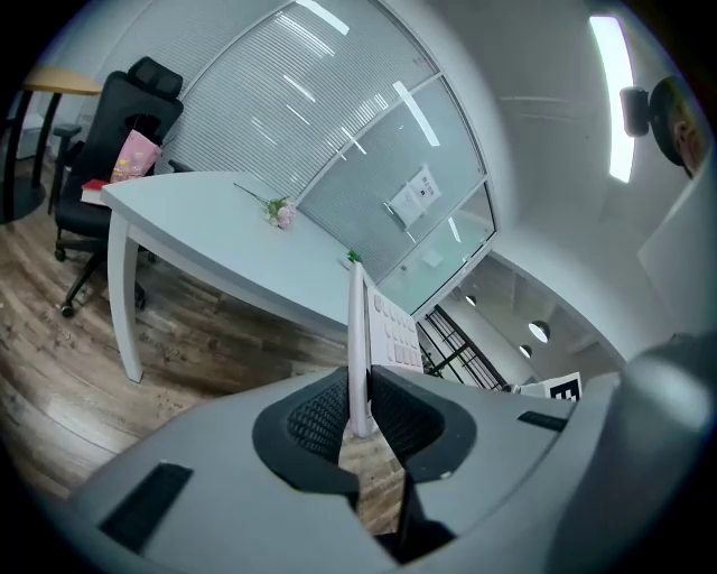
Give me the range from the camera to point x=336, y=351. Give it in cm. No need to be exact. It's roughly 158 centimeters from the lens.
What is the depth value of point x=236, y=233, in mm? About 335 millimeters.
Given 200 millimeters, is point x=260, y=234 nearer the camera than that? No.
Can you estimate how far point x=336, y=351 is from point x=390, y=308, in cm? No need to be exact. 157 centimeters or so.
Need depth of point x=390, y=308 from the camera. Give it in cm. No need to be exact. I'd say 15 centimeters.
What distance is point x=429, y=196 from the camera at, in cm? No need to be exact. I'd say 138 centimeters.
